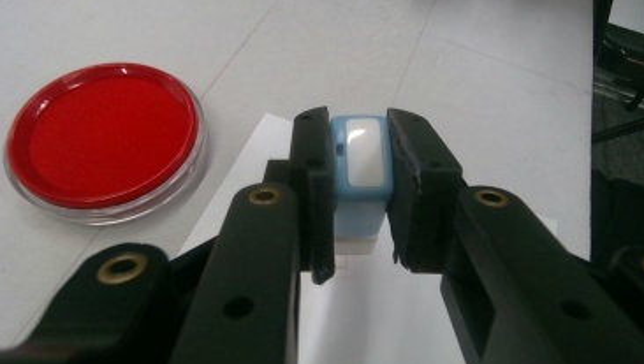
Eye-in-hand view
Q: Along the viewing direction, how far away is point (453, 257)?
A: Depth: 8.2 centimeters.
Q: If you measured from the camera, would point (444, 71) or the light blue stamp at (359, 155) be closer?
A: Going with the light blue stamp at (359, 155).
Q: In this picture, how far from the camera is point (495, 69)?
A: Point (495, 69) sits about 22.6 centimeters away.
Q: Straight-line distance, the light blue stamp at (359, 155) to point (495, 69)?
A: Somewhere around 16.7 centimeters.
Q: Next: point (491, 122) or point (375, 289), which is closer to the camera?
A: It's point (375, 289).
Q: Determine whether point (102, 259) is located at a distance greater than 11 centimeters from the camera. Return a boolean.
A: False
